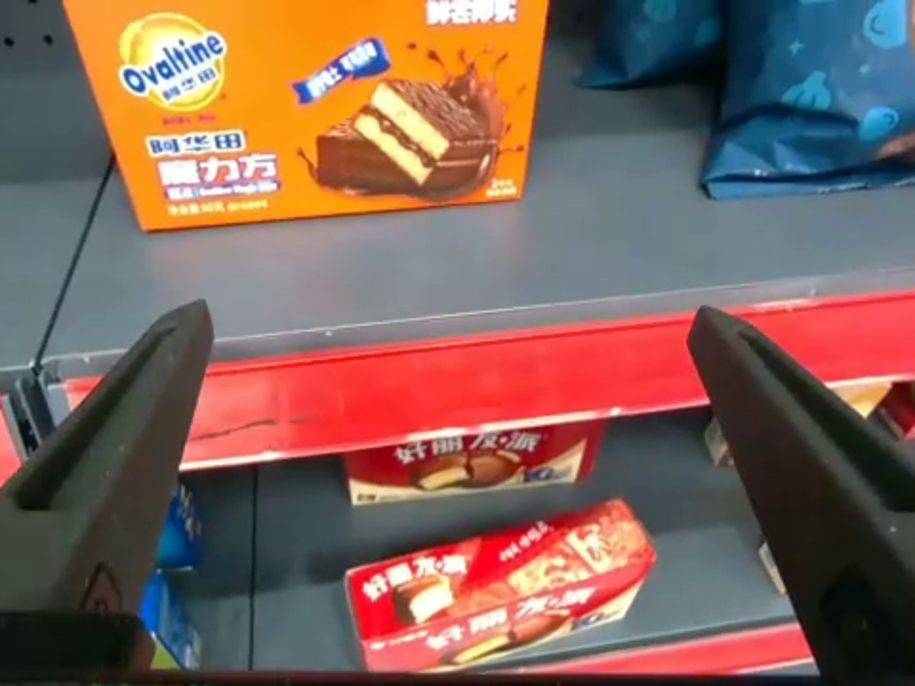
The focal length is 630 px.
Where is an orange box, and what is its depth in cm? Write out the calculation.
Pixel: (311, 105)
Edges: (101, 116), (534, 116)
Span in pixels = 534 - 101 = 433 px
Real span ≈ 18.4 cm
Distance from the camera = focal length · real span / span in pixels = 630 · 18.4 / 433 = 26.8 cm
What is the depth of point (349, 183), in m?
0.288
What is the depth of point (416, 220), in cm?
29.7
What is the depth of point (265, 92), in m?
0.251
